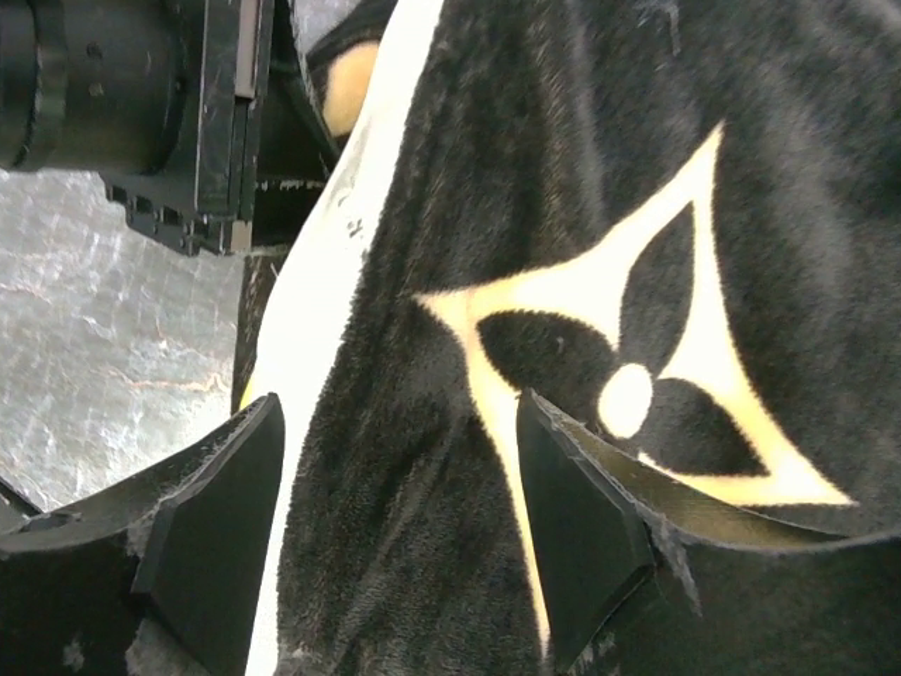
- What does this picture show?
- A robot's gripper is close to a dark, soft-looking fabric with a pale design and border, lying on a grey surface, with black equipment at the upper left.
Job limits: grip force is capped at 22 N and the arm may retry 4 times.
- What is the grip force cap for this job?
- 22 N
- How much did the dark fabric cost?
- Can't tell from the photo.
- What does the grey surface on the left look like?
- It is mottled, with thin, uneven vein-like lines.
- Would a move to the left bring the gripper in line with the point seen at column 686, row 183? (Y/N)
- N
